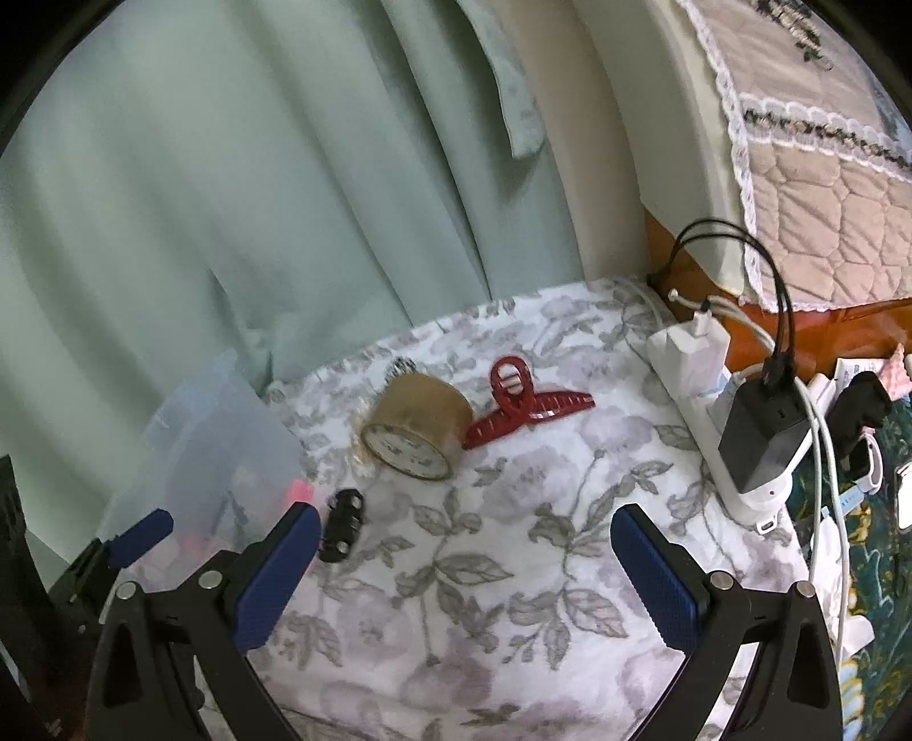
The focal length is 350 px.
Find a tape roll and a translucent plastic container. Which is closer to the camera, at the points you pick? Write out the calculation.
Tape roll: pixel (416, 428), depth: about 25.7 cm
Translucent plastic container: pixel (226, 474), depth: about 28.2 cm
Comparison: 25.7 < 28.2
Answer: tape roll
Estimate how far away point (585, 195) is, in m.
0.34
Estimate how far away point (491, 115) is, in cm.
26.1
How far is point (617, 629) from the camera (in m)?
0.17
